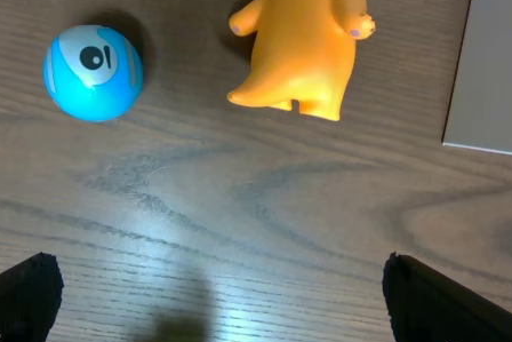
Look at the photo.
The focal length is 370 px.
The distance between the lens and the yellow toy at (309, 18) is 20.6 centimeters.
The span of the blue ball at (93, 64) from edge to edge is 5.6 centimeters.
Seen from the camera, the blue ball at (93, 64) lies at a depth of 20.5 centimeters.
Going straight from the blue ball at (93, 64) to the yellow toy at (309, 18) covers 12.2 centimeters.
